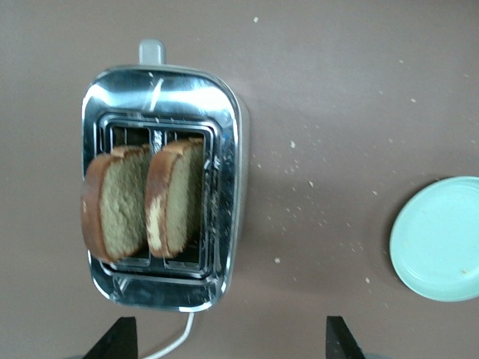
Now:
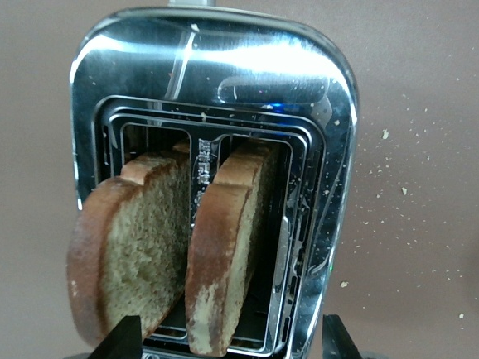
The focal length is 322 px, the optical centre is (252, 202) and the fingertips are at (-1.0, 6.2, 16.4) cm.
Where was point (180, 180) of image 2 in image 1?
[145, 162]
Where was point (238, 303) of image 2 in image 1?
[180, 232]
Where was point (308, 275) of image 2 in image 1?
[221, 210]
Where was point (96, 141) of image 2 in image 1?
[96, 135]
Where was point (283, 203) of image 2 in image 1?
[203, 167]
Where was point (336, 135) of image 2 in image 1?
[226, 126]
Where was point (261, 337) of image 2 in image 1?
[197, 260]
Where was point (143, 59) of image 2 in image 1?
[124, 90]
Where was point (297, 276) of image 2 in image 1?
[215, 215]
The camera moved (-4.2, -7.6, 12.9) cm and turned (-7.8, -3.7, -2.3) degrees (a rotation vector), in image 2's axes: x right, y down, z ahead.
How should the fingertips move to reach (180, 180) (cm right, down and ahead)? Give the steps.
Same point in image 1: (145, 162)
Lens distortion: small
With the camera's turn undone = (145, 162) rotated by (7.8, 3.7, 2.3) degrees = (168, 114)
Shift in y = 114 − 180 = -66 px
Pixels from centre = 114 − 202 = -88 px
Depth = (focal length × move down − pixels from centre × move ahead) ÷ shift = (322 × (-7.6) − (-88) × 12.9) ÷ (-66) = (-2447.2 − (-1135.2)) ÷ (-66) = -1312 ÷ (-66) = 19.9 cm
Right of the camera = (x − centre x) × depth ÷ focal length = (180 − 252) × 19.9 ÷ 322 = -4.4 cm
Down from the camera = (y − centre y) × depth ÷ focal length = (180 − 202) × 19.9 ÷ 322 = -1.4 cm
Offset = (right, down, depth) − fingertips = (-4.4, -1.4, 19.9) − (-1.0, 6.2, 16.4) = (-3.4, -7.6, 3.5) cm
Between the fingers? no
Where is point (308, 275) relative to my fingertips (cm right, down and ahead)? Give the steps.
Same point in image 1: (221, 210)
Lens distortion: small
With the camera's turn undone = (221, 210) rotated by (7.8, 3.7, 2.3) degrees = (242, 165)
Shift in y = 165 − 275 = -110 px
Pixels from centre = 165 − 202 = -37 px
Depth = (focal length × move down − pixels from centre × move ahead) ÷ shift = (322 × (-7.6) − (-37) × 12.9) ÷ (-110) = (-2447.2 − (-477.3)) ÷ (-110) = -1969.9 ÷ (-110) = 17.9 cm
Right of the camera = (x − centre x) × depth ÷ focal length = (308 − 252) × 17.9 ÷ 322 = 3.1 cm
Down from the camera = (y − centre y) × depth ÷ focal length = (275 − 202) × 17.9 ÷ 322 = 4.1 cm
Offset = (right, down, depth) − fingertips = (3.1, 4.1, 17.9) − (-1.0, 6.2, 16.4) = (4.1, -2.1, 1.5) cm
Between the fingers? no
